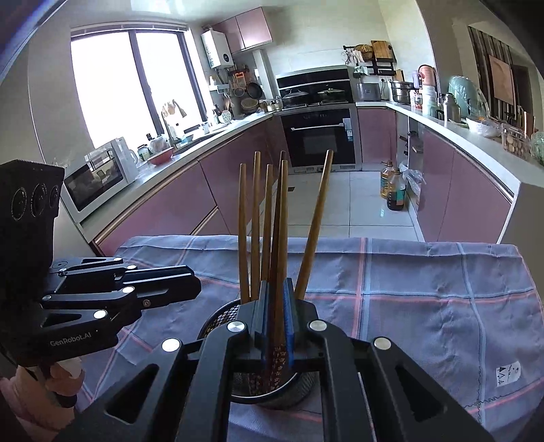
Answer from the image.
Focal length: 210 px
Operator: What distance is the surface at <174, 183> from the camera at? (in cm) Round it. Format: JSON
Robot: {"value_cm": 92}
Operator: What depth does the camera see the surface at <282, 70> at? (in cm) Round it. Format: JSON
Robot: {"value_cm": 209}
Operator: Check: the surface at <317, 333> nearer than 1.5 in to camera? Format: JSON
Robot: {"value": false}
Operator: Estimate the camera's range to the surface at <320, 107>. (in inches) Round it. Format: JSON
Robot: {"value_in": 73}
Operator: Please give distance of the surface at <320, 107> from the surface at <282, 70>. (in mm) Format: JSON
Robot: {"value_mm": 915}
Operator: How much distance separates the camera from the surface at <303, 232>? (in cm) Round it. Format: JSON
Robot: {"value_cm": 158}
